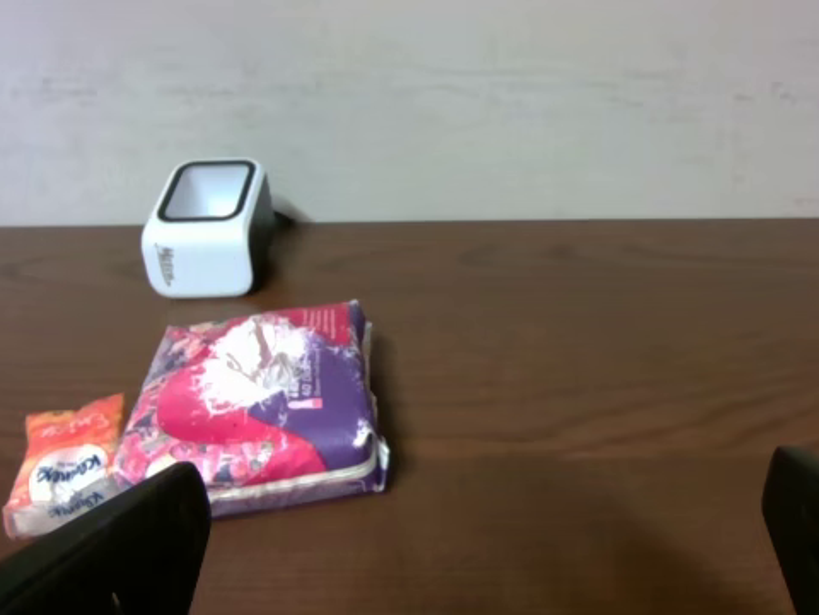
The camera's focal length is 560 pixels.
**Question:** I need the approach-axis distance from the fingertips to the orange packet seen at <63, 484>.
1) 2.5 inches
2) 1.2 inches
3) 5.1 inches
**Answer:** 3

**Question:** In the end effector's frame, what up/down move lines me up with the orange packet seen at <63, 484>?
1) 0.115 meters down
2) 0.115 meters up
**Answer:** 1

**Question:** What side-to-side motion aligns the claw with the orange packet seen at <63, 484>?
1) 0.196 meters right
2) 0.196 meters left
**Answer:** 2

